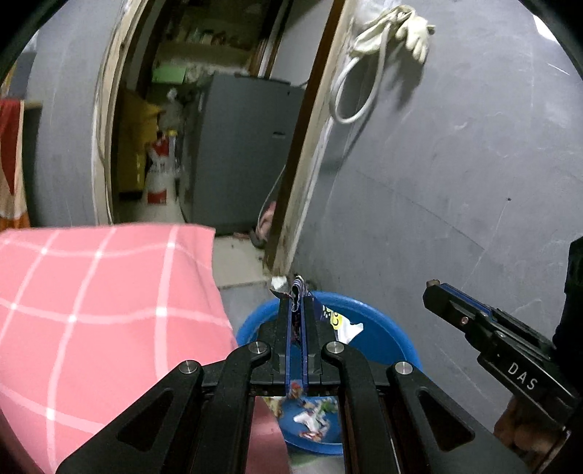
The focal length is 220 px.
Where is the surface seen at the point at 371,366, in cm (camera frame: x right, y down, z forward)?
(3.0, 4.5, 7.2)

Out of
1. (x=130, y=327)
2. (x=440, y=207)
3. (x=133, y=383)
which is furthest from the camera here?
(x=440, y=207)

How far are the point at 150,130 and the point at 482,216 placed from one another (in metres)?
1.71

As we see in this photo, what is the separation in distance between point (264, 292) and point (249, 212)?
18.61 inches

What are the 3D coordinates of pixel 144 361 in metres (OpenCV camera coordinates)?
(-0.108, 0.084, 0.120)

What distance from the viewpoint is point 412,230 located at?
1.916 ft

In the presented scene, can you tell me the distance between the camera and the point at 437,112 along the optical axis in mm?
451

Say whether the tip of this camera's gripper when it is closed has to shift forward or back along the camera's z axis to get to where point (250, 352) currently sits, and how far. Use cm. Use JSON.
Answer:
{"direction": "back", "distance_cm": 5.3}

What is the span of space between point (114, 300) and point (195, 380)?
0.559 ft

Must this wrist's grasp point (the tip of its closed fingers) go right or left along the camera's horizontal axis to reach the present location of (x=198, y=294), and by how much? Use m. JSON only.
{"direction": "left", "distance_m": 0.091}

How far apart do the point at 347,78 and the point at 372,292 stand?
2.514ft

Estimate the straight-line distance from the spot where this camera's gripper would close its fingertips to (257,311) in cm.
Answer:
20.8

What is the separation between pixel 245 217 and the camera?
1.20 metres

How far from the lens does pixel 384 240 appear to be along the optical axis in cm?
67.5

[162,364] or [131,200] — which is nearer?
[162,364]

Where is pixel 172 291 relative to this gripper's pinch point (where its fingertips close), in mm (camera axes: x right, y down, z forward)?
(-111, 7, 52)

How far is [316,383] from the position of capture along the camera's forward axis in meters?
0.07

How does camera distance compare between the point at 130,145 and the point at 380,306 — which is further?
the point at 130,145

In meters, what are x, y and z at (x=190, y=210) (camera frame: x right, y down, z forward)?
(-0.521, -0.182, 1.046)

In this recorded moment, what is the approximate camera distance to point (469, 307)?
4.25 inches

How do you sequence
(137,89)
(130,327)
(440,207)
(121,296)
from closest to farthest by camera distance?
1. (130,327)
2. (121,296)
3. (440,207)
4. (137,89)

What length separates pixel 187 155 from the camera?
109.4cm

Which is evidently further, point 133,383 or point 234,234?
point 234,234

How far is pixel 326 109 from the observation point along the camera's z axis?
2.212ft

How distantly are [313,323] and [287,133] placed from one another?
1140 mm

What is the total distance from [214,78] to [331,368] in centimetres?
103.4

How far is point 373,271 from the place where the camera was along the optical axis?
721 millimetres
